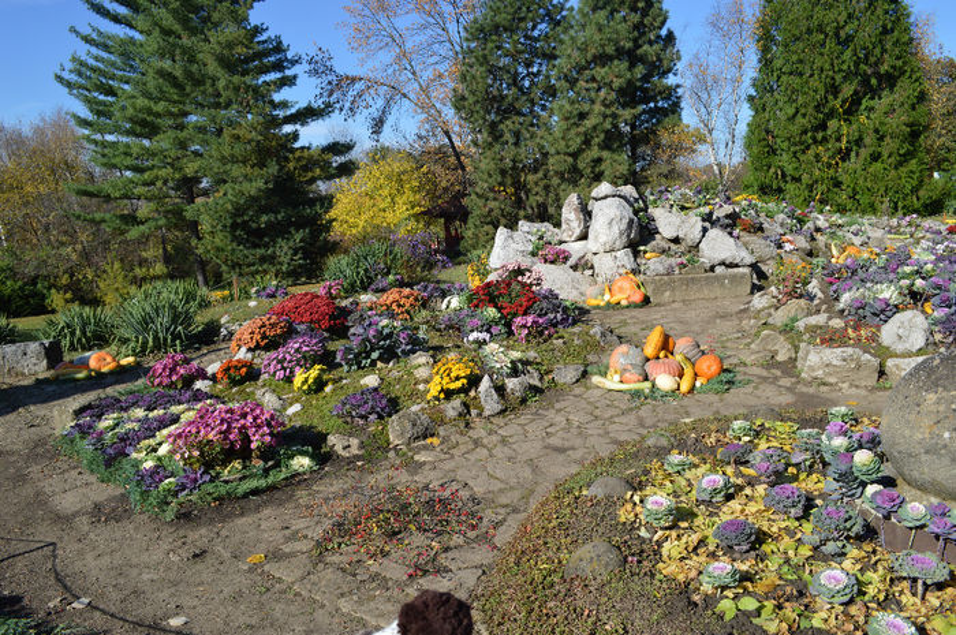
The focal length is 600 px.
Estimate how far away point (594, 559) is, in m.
3.21
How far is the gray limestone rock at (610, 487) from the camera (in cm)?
399.6
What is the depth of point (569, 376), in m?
7.15
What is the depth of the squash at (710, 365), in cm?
670.3
